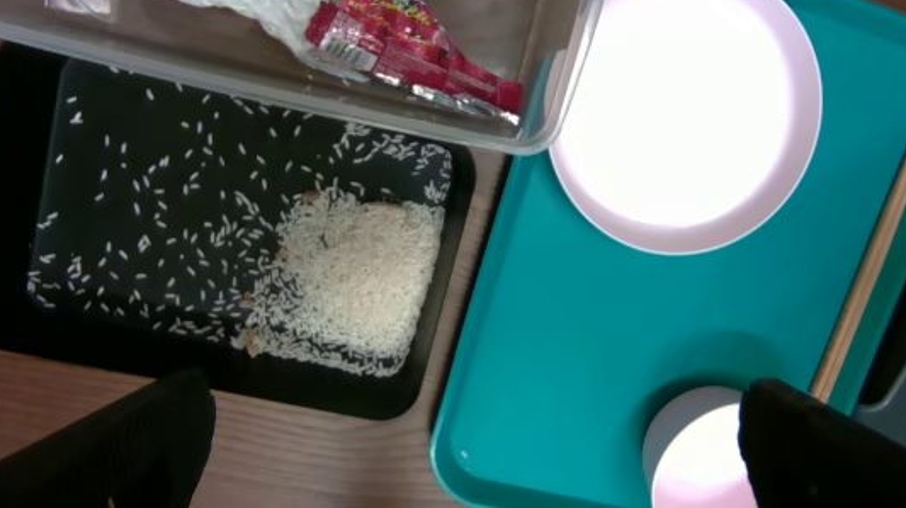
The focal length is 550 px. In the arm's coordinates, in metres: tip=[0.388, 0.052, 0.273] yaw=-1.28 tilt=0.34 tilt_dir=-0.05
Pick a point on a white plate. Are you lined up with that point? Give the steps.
White plate: at (684, 148)
Spot straight below the gripper: (428, 196)
Offset right in the picture ≈ 0.173 m
Offset up in the picture ≈ 0.034 m
Picture right, in the arm's axes = (cos(yaw), sin(yaw)) = (cos(-1.28), sin(-1.28)) = (0.287, -0.958)
Picture up, in the arm's axes = (-sin(yaw), cos(yaw)) = (0.958, 0.287)
Move = offset right × picture right + offset up × picture up = 0.173 × (0.287, -0.958) + 0.034 × (0.958, 0.287) = (0.082, -0.156) m
Target = tip + move = (0.388, 0.052) + (0.082, -0.156) = (0.470, -0.104) m
Distance to move = √(0.082² + (-0.156)²) = 0.176 m
Lined up (within 0.02 m)? 0.176 ≥ 0.02, so no
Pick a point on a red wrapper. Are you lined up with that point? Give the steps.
Red wrapper: at (378, 33)
Spot straight below the gripper: (428, 196)
Offset right in the picture ≈ -0.031 m
Offset up in the picture ≈ 0.100 m
Picture right, in the arm's axes = (cos(yaw), sin(yaw)) = (cos(-1.28), sin(-1.28)) = (0.287, -0.958)
Picture up, in the arm's axes = (-sin(yaw), cos(yaw)) = (0.958, 0.287)
Move = offset right × picture right + offset up × picture up = -0.031 × (0.287, -0.958) + 0.100 × (0.958, 0.287) = (0.087, 0.058) m
Target = tip + move = (0.388, 0.052) + (0.087, 0.058) = (0.475, 0.110) m
Distance to move = √(0.087² + 0.058²) = 0.105 m
Lined up (within 0.02 m)? 0.105 ≥ 0.02, so no
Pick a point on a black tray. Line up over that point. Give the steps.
Black tray: at (11, 323)
Spot straight below the gripper: (428, 196)
Offset right in the picture ≈ -0.263 m
Offset up in the picture ≈ -0.081 m
Picture right, in the arm's axes = (cos(yaw), sin(yaw)) = (cos(-1.28), sin(-1.28)) = (0.287, -0.958)
Picture up, in the arm's axes = (-sin(yaw), cos(yaw)) = (0.958, 0.287)
Move = offset right × picture right + offset up × picture up = -0.263 × (0.287, -0.958) + (-0.081) × (0.958, 0.287) = (-0.153, 0.229) m
Target = tip + move = (0.388, 0.052) + (-0.153, 0.229) = (0.235, 0.281) m
Distance to move = √((-0.153)² + 0.229²) = 0.275 m
Lined up already (within 0.02 m)? 0.275 ≥ 0.02, so no
